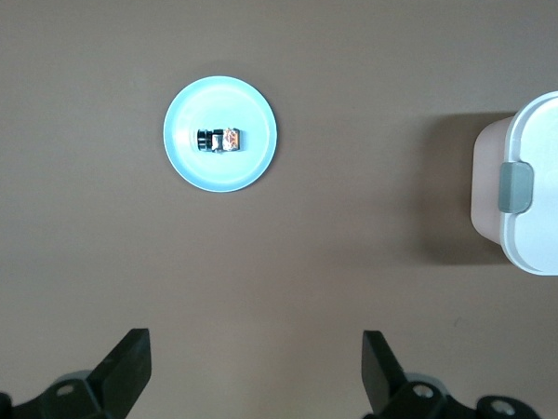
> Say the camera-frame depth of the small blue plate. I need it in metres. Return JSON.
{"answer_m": 0.607}
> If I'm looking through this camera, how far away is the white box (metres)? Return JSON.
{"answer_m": 0.463}
